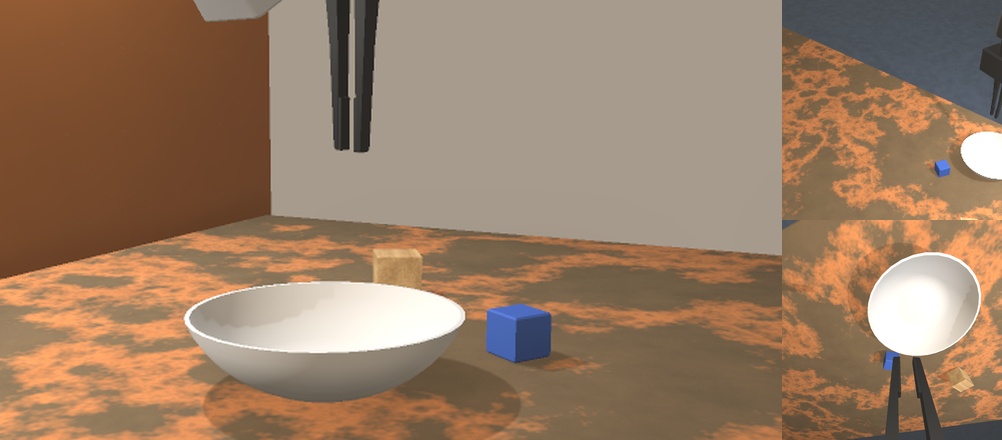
How far must you still advance to be level with the cube at (889, 360) (mm)? Leave out the unit.
=> 124
Does reaching the cube at (889, 360) mean moving the hand left or right?
=> left
